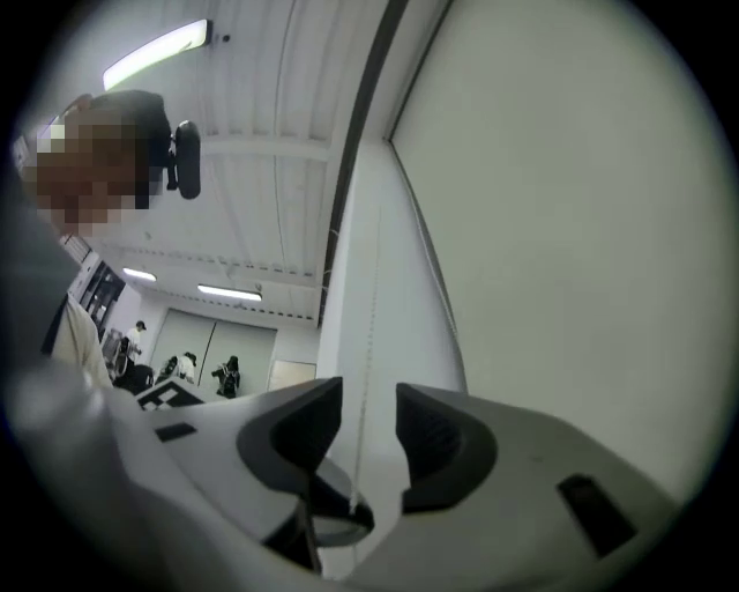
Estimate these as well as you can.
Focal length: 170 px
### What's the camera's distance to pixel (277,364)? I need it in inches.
Estimated at 124.9 in.

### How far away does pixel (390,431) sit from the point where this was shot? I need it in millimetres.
Roughly 179 mm.

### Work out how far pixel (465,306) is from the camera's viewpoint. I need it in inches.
It's 9.9 in away.

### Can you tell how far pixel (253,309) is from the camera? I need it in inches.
It's 142.8 in away.

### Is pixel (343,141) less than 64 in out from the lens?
Yes.

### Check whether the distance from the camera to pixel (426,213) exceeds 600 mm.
No.

